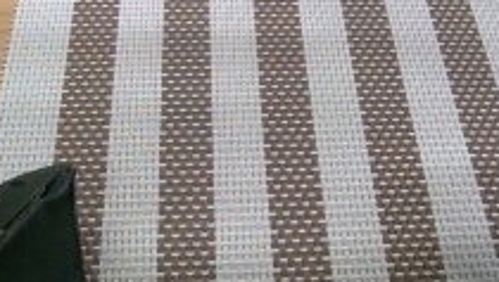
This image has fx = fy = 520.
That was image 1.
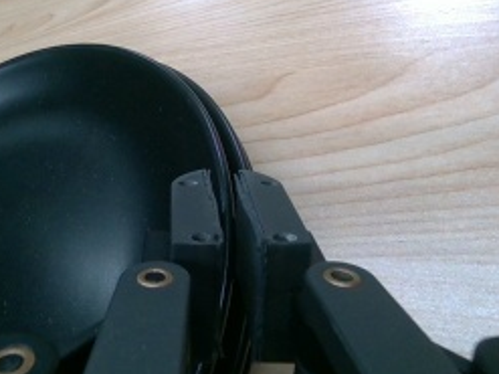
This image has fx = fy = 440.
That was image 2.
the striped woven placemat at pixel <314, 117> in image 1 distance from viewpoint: 12 cm.
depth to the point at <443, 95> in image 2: 17 cm.
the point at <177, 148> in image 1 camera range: 11 cm.
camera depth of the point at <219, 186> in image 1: 11 cm.
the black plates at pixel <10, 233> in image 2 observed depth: 17 cm.
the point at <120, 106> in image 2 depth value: 17 cm.
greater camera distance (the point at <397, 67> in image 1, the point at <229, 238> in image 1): The point at <397, 67> in image 1.
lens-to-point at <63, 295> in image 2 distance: 15 cm.
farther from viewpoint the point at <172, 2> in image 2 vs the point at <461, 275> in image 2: The point at <172, 2> in image 2.
